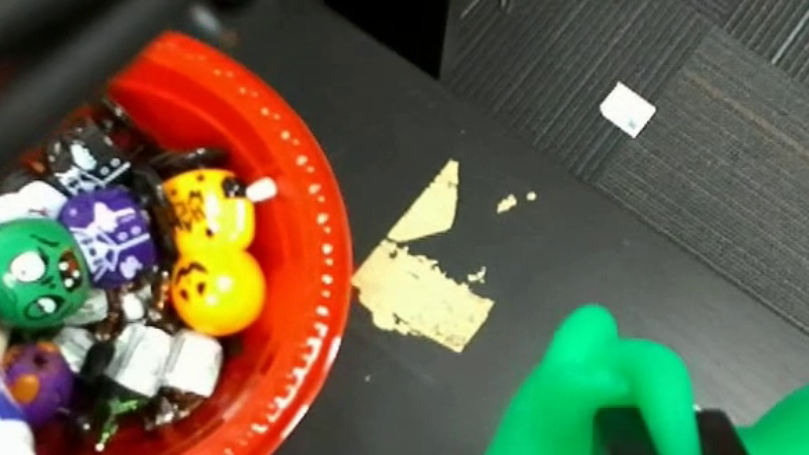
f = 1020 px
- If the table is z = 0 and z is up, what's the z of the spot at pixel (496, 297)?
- 0mm
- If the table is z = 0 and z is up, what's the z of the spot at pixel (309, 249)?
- 51mm
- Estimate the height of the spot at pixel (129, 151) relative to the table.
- 35mm
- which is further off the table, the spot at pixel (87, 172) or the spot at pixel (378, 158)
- the spot at pixel (87, 172)
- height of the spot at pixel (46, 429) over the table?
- 29mm
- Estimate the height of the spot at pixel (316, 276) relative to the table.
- 52mm
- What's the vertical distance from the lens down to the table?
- 355mm
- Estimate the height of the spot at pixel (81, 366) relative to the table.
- 30mm
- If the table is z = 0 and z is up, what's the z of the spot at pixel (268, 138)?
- 53mm
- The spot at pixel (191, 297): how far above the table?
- 41mm
